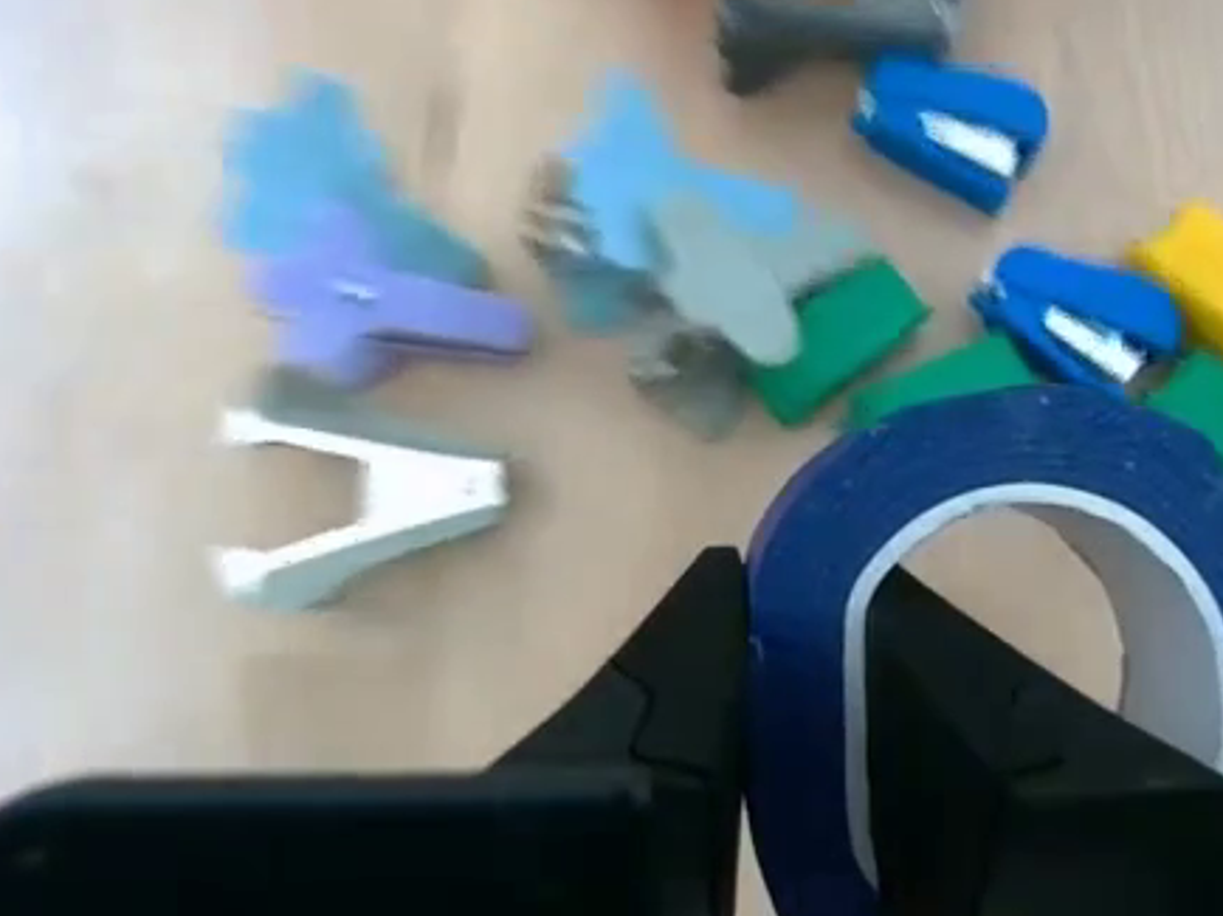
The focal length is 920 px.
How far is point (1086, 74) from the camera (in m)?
0.205
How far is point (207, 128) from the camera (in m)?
0.220
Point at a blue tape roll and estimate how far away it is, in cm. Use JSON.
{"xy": [1052, 452], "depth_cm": 9.3}
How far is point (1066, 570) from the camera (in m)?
0.190
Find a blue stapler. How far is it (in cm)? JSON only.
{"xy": [953, 119], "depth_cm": 19.1}
